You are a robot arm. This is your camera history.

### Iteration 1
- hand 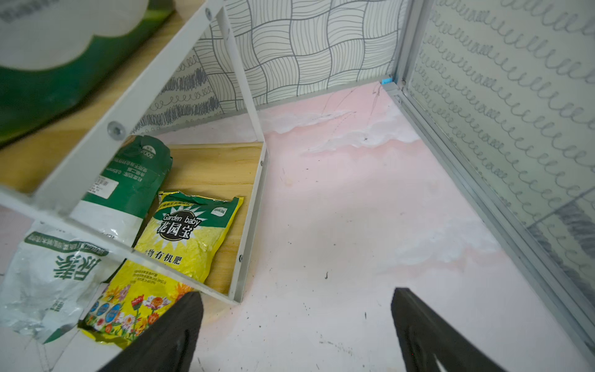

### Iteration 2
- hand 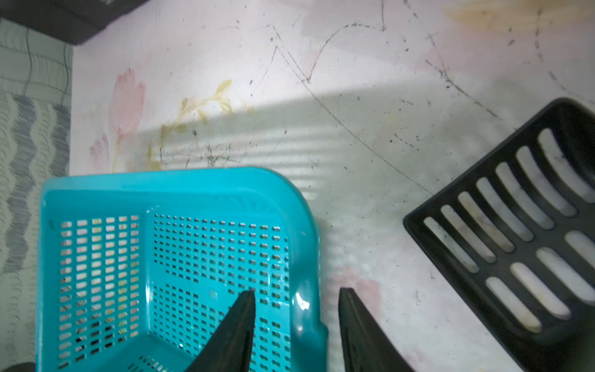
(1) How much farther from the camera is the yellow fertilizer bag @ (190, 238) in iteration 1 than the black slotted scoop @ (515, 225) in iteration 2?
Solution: 8.6 cm
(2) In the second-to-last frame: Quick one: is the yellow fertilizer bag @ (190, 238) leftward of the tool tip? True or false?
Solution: true
